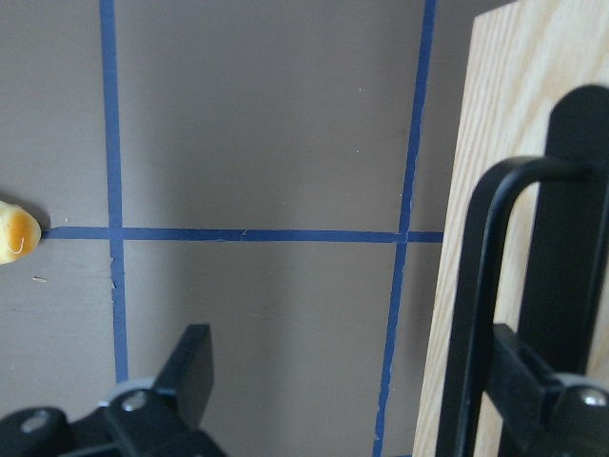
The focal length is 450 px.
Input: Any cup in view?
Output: No.
Input: For this image, is point [166, 281] less than 20 inches away from the camera?
Output: Yes.
Input: Point to the handle.
Output: [473, 315]
Input: Please report the distance between the lens and point [378, 379]. Round it.
Output: 17 inches.
